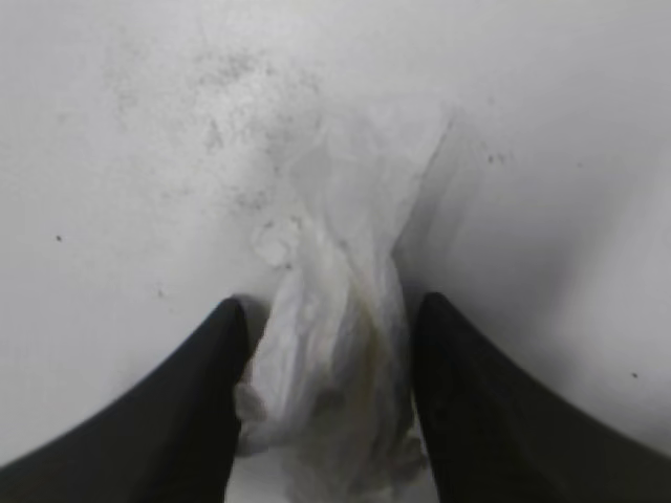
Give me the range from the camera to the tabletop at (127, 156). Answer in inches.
Looks like 4.3 in.
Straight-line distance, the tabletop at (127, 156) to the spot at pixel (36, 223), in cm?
Around 2.5 cm.
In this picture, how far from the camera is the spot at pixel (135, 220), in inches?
I'd estimate 4.4 in.
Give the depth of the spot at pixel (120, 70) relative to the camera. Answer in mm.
Depth: 105 mm.
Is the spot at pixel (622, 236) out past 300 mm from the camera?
No
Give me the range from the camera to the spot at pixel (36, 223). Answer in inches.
Approximately 4.4 in.
